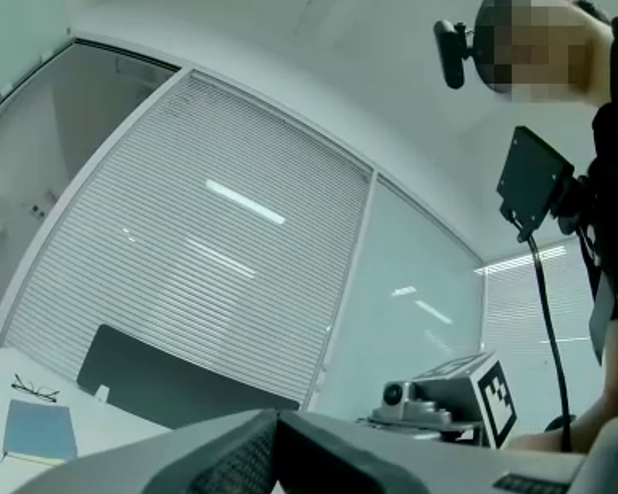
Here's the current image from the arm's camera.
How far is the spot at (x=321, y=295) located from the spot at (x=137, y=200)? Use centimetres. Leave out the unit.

88.2

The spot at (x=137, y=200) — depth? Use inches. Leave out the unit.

33.3

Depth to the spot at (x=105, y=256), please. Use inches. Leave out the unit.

28.4

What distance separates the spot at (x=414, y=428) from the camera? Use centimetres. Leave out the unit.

13.1

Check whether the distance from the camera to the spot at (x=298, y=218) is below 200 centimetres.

Yes

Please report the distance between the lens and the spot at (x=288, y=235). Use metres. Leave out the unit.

1.098

